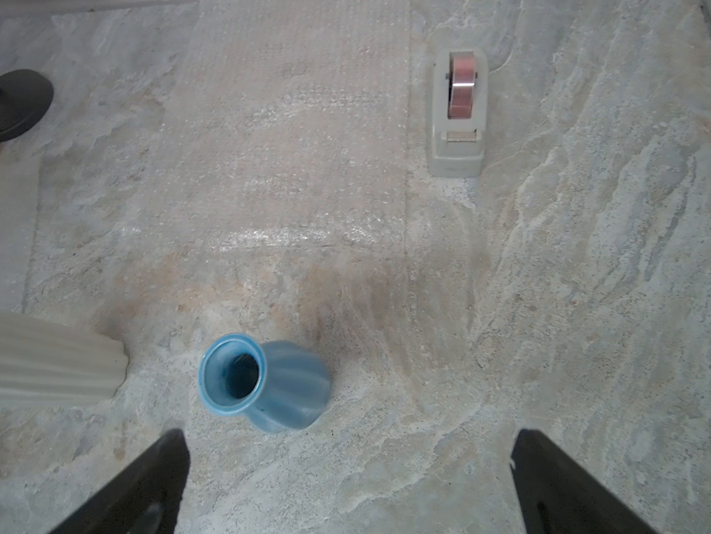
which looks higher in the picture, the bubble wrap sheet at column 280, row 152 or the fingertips the bubble wrap sheet at column 280, row 152
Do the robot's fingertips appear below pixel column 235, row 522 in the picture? no
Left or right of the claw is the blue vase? left
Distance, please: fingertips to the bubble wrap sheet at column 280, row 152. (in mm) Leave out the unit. 341
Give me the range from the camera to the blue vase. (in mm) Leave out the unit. 188
